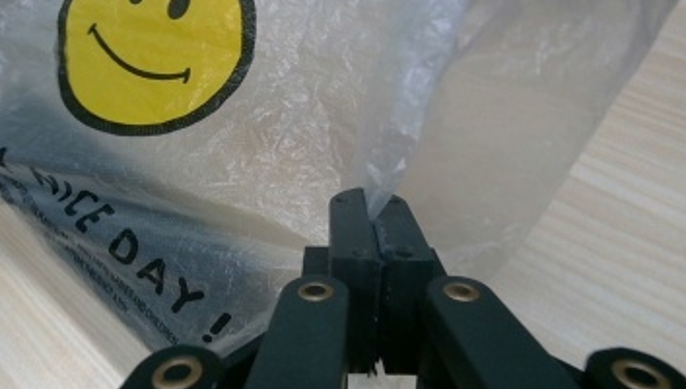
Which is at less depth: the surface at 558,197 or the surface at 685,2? The surface at 558,197 is in front.
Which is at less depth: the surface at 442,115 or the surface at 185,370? The surface at 185,370 is in front.
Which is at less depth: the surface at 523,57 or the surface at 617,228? The surface at 617,228 is in front.
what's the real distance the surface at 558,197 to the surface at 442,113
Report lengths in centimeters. Close to 8.0 centimeters.
